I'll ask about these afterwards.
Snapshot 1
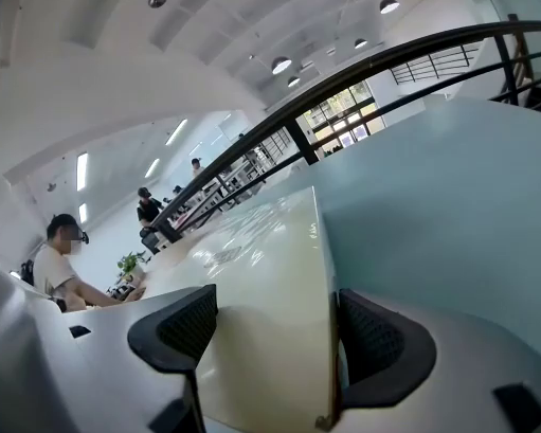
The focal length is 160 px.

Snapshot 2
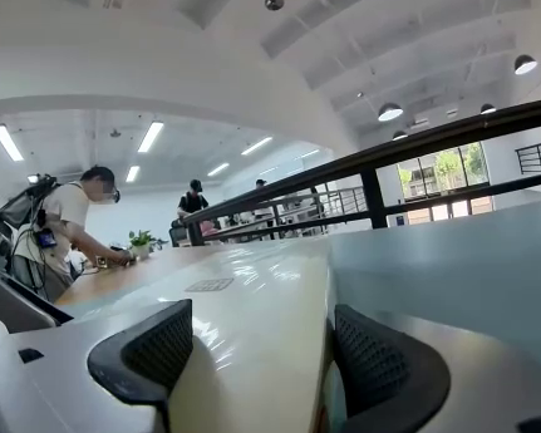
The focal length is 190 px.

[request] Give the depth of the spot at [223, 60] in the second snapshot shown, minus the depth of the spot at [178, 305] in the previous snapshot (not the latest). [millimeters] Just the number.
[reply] 1953
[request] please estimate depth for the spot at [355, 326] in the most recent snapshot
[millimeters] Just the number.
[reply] 70
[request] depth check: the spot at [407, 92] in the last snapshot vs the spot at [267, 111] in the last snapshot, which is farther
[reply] spot at [407, 92] in the last snapshot
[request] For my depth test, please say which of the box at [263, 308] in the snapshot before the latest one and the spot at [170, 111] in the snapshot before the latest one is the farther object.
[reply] spot at [170, 111] in the snapshot before the latest one
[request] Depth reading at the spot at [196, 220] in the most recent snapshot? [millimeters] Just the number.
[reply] 1481
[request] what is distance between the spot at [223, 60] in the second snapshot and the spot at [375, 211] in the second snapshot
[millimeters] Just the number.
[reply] 2610
